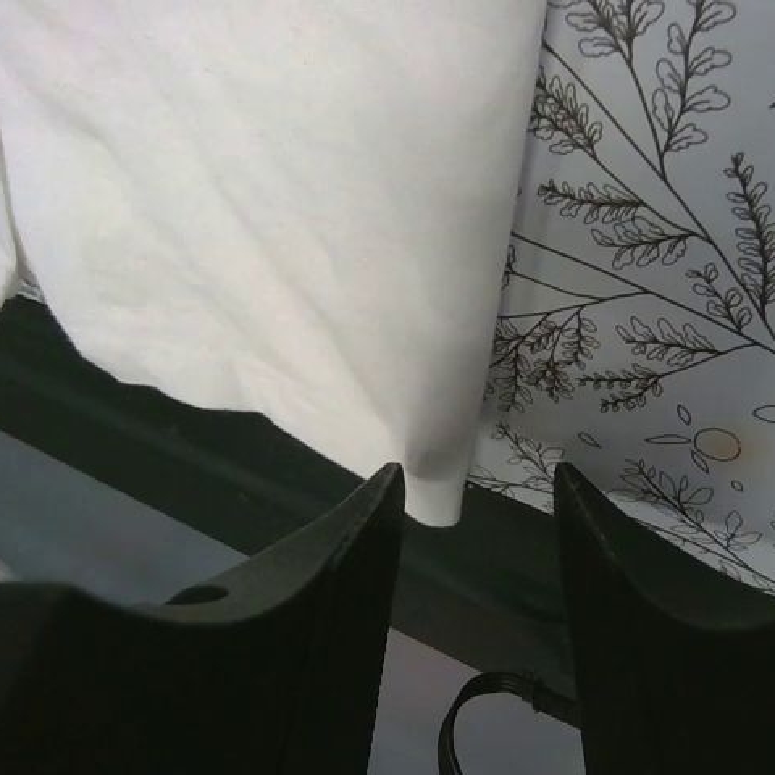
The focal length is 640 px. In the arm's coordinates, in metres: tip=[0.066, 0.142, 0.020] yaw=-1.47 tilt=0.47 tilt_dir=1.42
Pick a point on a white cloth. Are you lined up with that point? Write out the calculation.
White cloth: pixel (259, 192)
Where the gripper would land: (498, 442)
Error right in the image: about -0.049 m
Error up in the image: about 0.058 m
Image right, in the arm's axes = (cos(yaw), sin(yaw)) = (cos(-1.47), sin(-1.47)) = (0.101, -0.995)
Image up, in the arm's axes = (-sin(yaw), cos(yaw)) = (0.995, 0.101)
Move = error right * image right + error up * image up = -0.049 * (0.101, -0.995) + 0.058 * (0.995, 0.101) = (0.053, 0.055) m
Target = tip + move = (0.066, 0.142) + (0.053, 0.055) = (0.119, 0.197) m
Distance to move = sqrt(0.053^2 + 0.055^2) = 0.076 m
Lined up (within 0.02 m)? 0.076 >= 0.02, so no
